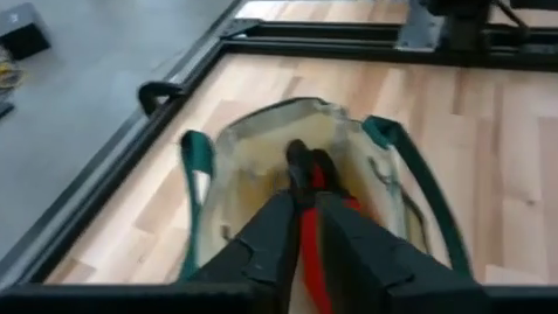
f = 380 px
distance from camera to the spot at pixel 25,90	95 inches
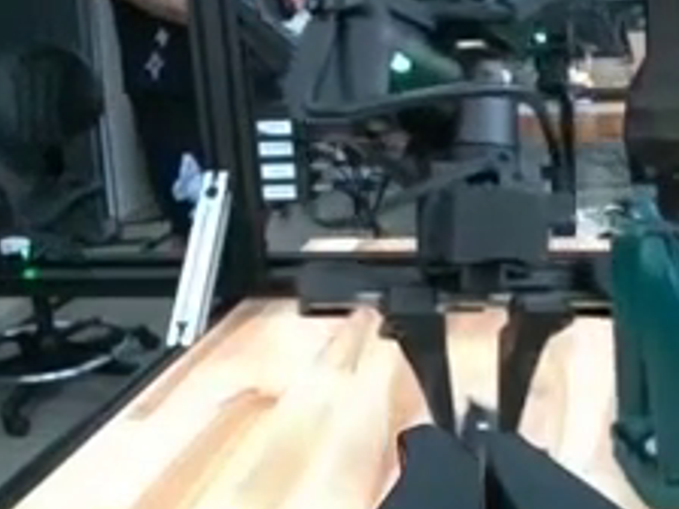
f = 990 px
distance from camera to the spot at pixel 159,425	24 inches
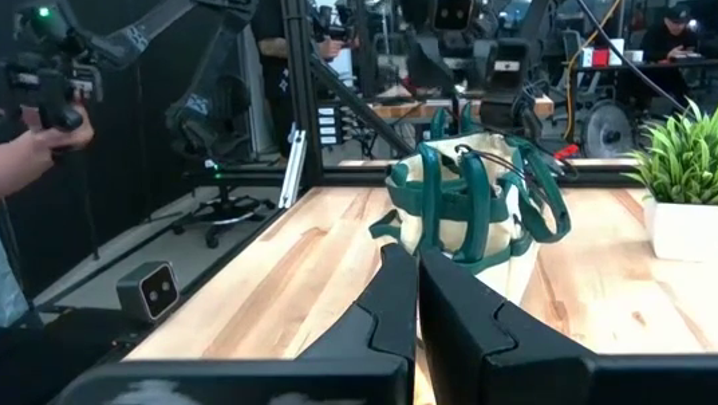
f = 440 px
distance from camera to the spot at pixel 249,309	18 inches
